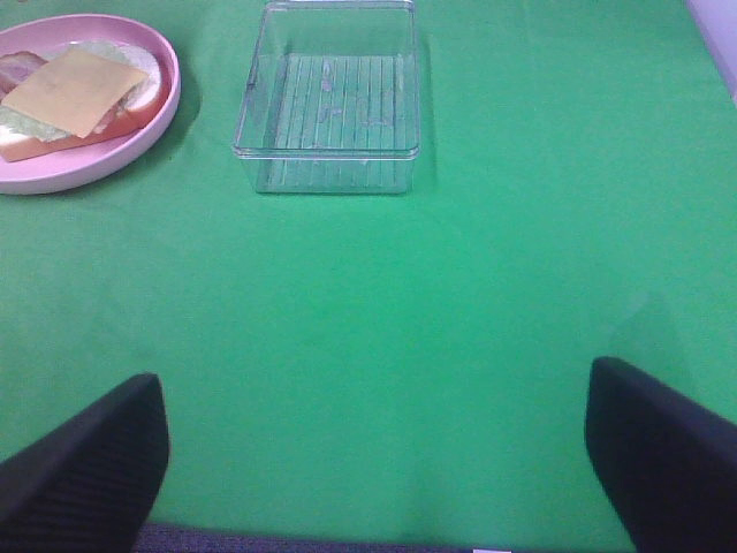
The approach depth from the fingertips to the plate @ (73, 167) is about 0.325 metres.
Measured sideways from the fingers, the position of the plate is 0.210 metres left.
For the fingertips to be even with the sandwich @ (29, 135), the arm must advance 0.357 metres.
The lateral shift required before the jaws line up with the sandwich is 0.254 metres left.
